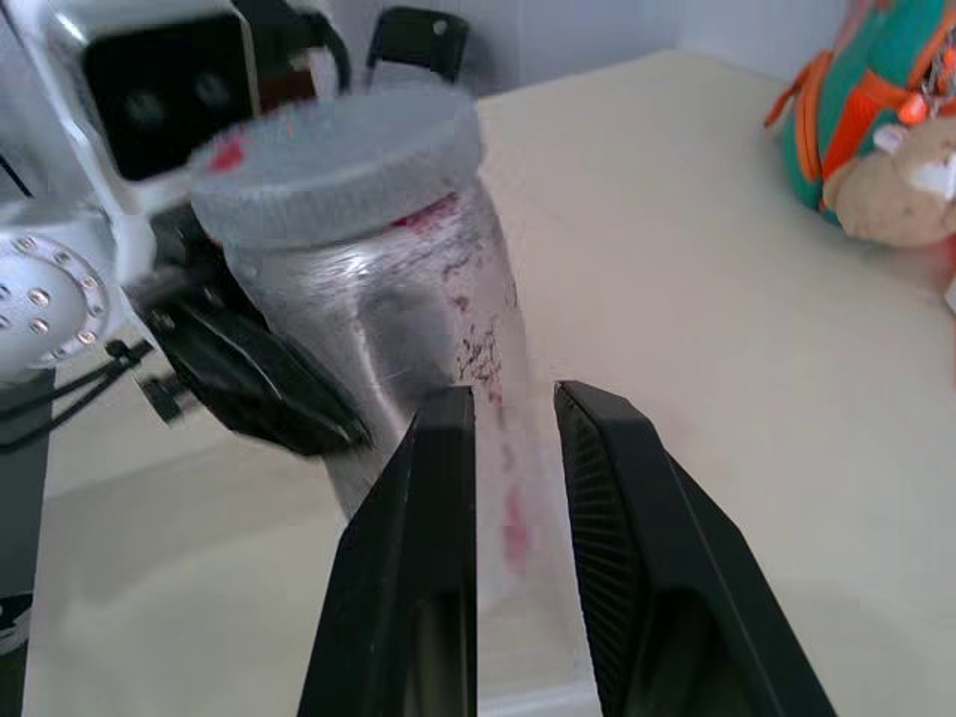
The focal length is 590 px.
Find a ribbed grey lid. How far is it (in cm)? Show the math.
Location: (317, 172)
Edges: (192, 195), (482, 143)
Apparent size = √((482 - 192)² + (195 - 143)²) = 295 px
True size ≈ 4.9 cm
Distance = focal length × true size / apparent size = 590 × 4.9 / 295 = 9.8 cm
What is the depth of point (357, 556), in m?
0.06
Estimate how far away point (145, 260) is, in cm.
15.7
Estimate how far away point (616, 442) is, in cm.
7.3
